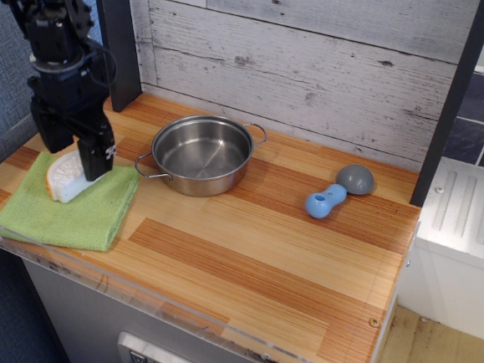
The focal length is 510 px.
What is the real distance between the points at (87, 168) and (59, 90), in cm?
7.3
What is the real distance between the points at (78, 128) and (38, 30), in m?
0.09
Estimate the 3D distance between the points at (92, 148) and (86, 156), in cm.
1.2
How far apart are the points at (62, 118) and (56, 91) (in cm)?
4.1
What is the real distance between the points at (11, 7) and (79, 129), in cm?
11.0
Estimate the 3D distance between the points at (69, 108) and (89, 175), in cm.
6.4
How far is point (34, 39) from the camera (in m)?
0.37
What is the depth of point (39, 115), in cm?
44.3
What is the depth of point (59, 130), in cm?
47.1
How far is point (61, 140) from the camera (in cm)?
47.9
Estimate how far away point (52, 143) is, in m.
0.47
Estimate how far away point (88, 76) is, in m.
0.41
